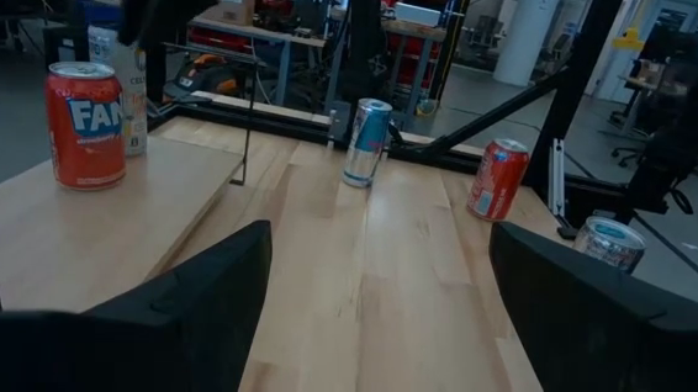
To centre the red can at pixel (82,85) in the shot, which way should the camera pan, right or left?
left

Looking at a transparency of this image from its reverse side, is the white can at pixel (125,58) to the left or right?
right

